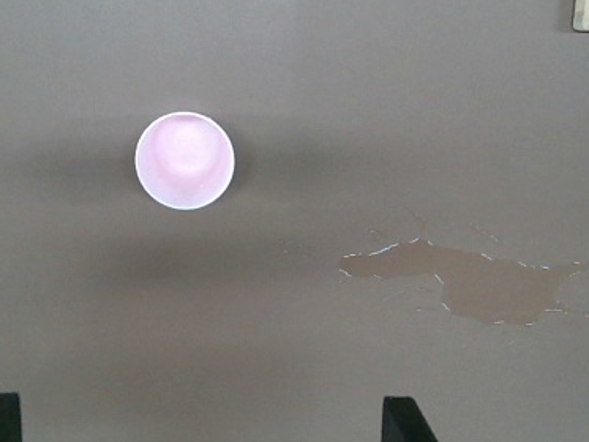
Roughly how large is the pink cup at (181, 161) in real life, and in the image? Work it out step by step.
True size ≈ 8.4 cm
Opposite edges: (135, 161), (234, 161)
Size in pixels = 234 − 135 = 99 px
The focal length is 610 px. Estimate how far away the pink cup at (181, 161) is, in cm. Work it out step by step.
Depth = focal length × true size / size in pixels = 610 × 8.4 / 99 = 51.8 cm
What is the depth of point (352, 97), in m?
0.55
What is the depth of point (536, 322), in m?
0.61
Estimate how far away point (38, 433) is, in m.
0.60
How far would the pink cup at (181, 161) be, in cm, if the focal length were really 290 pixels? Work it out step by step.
Depth = focal length × true size / size in pixels = 290 × 8.4 / 99 = 24.6 cm
